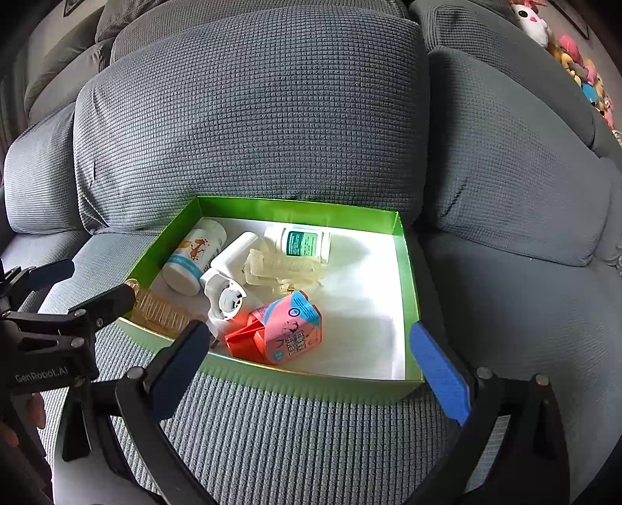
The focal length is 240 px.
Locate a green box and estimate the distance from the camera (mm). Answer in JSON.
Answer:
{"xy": [295, 382], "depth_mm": 148}

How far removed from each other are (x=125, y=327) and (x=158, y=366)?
15.9cm

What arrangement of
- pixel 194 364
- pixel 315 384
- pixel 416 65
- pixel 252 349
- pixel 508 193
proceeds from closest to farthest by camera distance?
pixel 194 364, pixel 315 384, pixel 252 349, pixel 416 65, pixel 508 193

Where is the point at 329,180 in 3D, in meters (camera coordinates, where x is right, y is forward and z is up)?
(0.021, 0.280, 0.089)

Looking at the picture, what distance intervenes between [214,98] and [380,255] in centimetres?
28.4

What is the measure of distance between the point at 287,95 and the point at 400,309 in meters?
0.261

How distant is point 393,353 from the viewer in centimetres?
21.1

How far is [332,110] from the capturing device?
23.8 centimetres

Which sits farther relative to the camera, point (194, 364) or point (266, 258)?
point (266, 258)

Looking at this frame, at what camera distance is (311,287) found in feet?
0.883

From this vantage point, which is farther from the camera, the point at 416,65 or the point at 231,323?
the point at 416,65

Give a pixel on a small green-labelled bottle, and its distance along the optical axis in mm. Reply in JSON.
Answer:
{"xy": [301, 242], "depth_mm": 283}

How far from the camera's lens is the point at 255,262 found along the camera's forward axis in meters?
0.238

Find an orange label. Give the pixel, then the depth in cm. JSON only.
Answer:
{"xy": [193, 255], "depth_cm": 24.8}

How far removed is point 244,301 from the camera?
7.69 inches

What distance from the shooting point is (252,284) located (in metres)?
0.241

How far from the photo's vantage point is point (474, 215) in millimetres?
330

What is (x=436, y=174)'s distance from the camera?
32.2cm

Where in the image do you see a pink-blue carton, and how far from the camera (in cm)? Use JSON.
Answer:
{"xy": [289, 326], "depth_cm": 18.3}

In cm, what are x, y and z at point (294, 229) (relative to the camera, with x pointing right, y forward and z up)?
(-2.1, 29.7, 3.0)

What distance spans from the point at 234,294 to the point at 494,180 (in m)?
0.413
